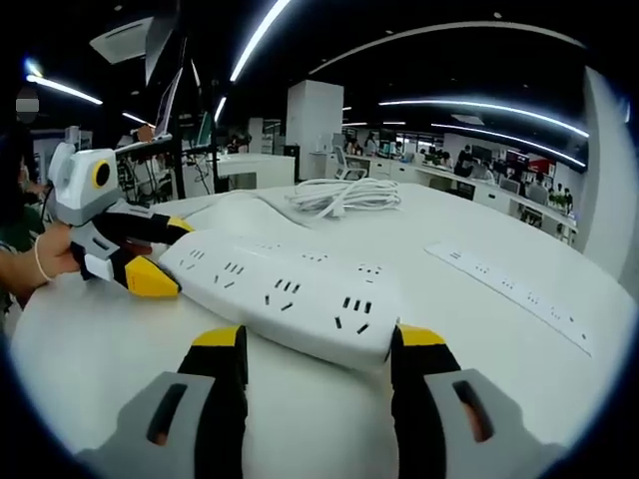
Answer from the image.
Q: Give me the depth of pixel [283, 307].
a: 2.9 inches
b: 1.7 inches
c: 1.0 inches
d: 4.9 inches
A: d
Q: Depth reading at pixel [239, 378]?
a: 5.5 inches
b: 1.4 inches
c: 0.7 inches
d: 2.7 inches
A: d
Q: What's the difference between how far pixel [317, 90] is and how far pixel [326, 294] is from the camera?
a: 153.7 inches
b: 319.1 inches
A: a
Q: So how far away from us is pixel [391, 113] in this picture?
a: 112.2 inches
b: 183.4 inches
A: b
